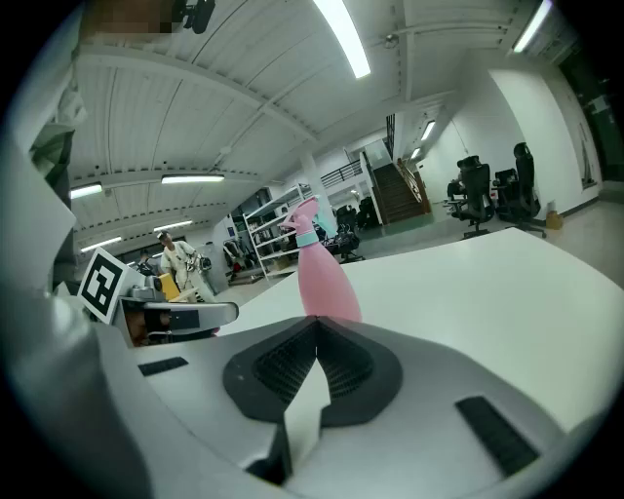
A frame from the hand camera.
[request] In this photo, does the spot at pixel (237, 228) lie less than 9.8 metres from the point the shot was taken from?
[a] No
[b] Yes
[reply] b
[request] Please give distance of the spot at pixel (237, 228) from the spot at pixel (320, 130).
[a] 0.45 metres
[b] 0.94 metres
[c] 4.15 metres
[d] 1.98 metres
[reply] c
[request] In this picture, how far from the camera is the spot at pixel (418, 129)?
[a] 1.60 metres
[b] 5.18 metres
[c] 2.88 metres
[d] 0.89 metres
[reply] c
[request] Which is nearest the camera out of the spot at pixel (425, 199) and the spot at pixel (383, 278)?
[a] the spot at pixel (383, 278)
[b] the spot at pixel (425, 199)
[reply] a
[request] What is the depth value of the spot at pixel (320, 130)?
[a] 2.59 metres
[b] 1.56 metres
[c] 4.30 metres
[reply] a
[request] What's the distance from my viewpoint to the spot at pixel (371, 118)?
[a] 0.44 metres
[b] 1.31 metres
[c] 0.76 metres
[d] 2.26 metres
[reply] d
[request] Is the spot at pixel (426, 254) in excess of 0.58 metres from the lens?
[a] Yes
[b] No
[reply] b
[request] Roughly how far is the spot at pixel (383, 278) from the spot at pixel (426, 254) in the actual scene?
[a] 0.09 metres
[b] 0.14 metres
[reply] b
